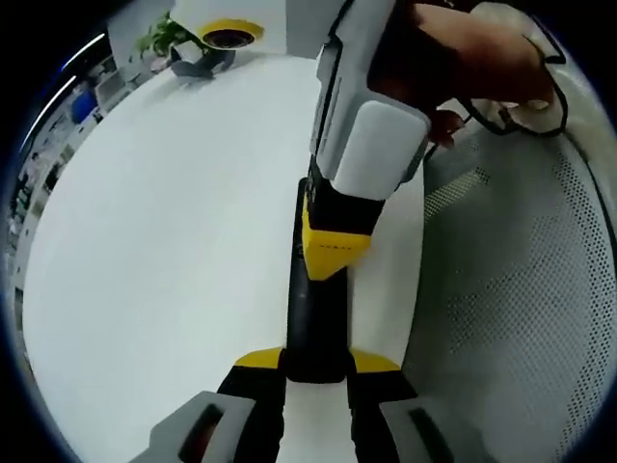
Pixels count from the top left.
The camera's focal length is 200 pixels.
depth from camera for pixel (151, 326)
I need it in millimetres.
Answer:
119 mm.
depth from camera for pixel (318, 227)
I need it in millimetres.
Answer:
81 mm.
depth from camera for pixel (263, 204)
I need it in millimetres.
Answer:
164 mm.
